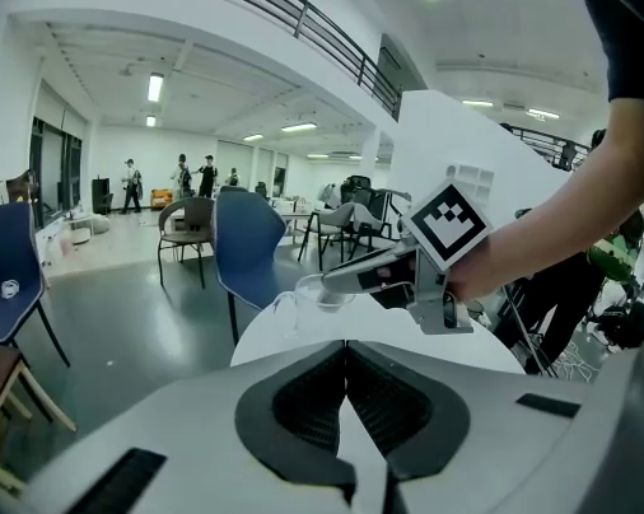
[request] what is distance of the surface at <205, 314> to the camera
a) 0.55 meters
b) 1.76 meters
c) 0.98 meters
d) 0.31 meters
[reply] b
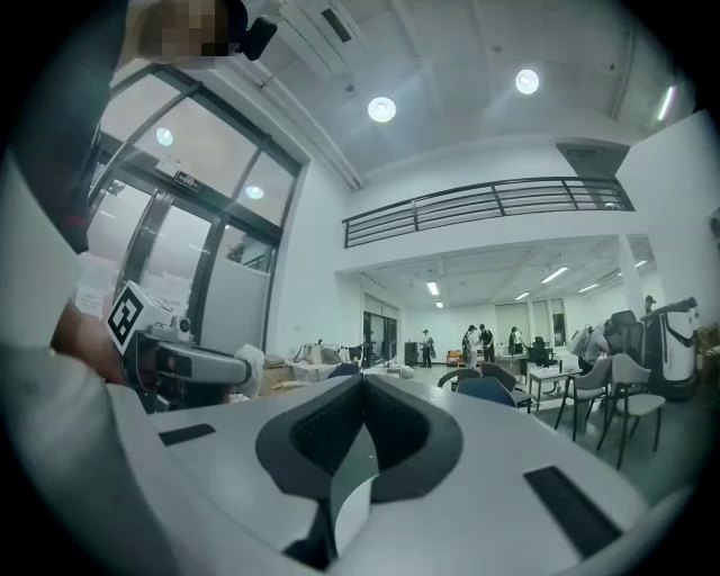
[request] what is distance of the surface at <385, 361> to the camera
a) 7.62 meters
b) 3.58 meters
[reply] a
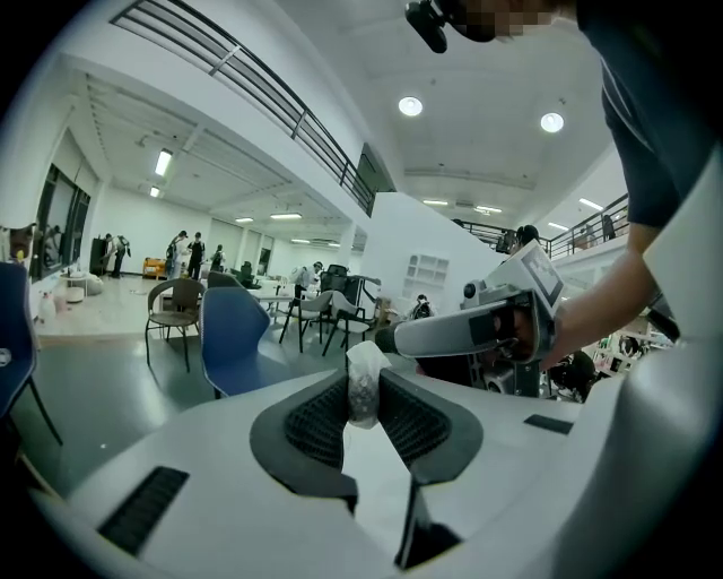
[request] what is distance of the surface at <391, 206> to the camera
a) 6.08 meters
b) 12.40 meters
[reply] a
